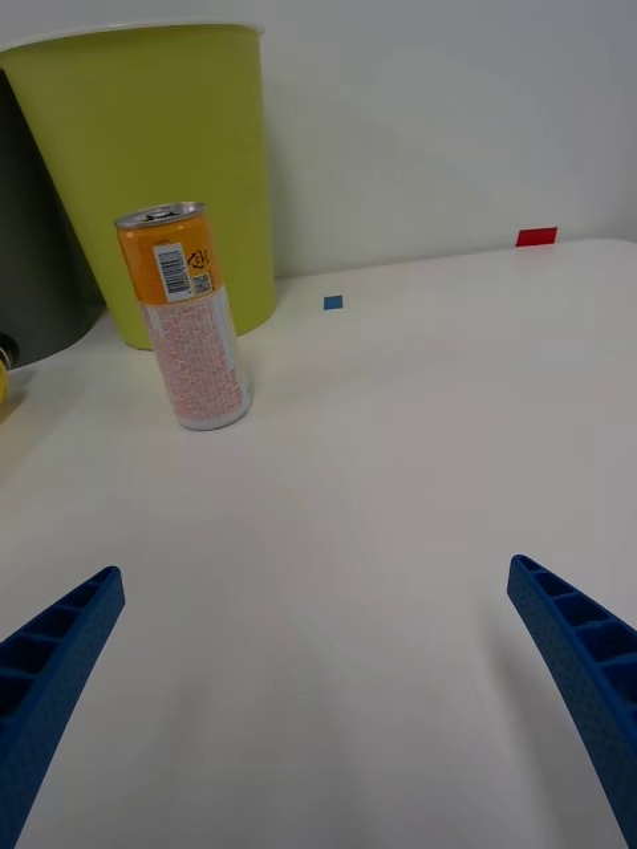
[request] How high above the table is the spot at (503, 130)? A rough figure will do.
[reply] 122mm
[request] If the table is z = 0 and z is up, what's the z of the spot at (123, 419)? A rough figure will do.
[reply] 0mm
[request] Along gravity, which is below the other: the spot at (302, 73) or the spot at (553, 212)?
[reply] the spot at (553, 212)
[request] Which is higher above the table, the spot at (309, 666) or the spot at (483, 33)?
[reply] the spot at (483, 33)
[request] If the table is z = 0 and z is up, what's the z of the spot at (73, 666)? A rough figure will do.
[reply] 81mm
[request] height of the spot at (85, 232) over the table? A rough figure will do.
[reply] 106mm
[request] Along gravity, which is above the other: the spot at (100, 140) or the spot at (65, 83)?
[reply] the spot at (65, 83)
